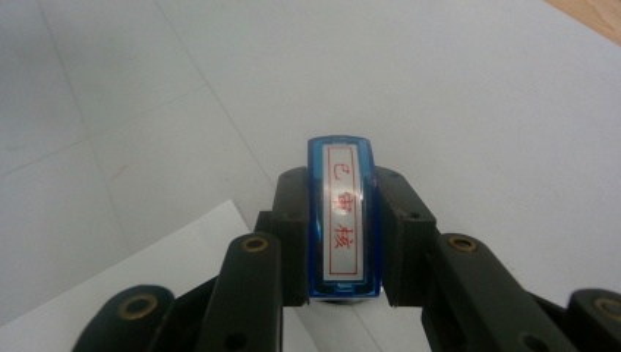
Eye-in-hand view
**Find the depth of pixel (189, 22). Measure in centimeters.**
It's about 28.1 centimeters away.

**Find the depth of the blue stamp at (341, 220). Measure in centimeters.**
It's about 8.2 centimeters away.

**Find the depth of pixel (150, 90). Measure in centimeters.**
It's about 24.5 centimeters away.

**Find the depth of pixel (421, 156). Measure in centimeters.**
It's about 21.4 centimeters away.

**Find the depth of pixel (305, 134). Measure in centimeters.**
It's about 22.4 centimeters away.

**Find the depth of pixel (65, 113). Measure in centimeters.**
It's about 23.5 centimeters away.

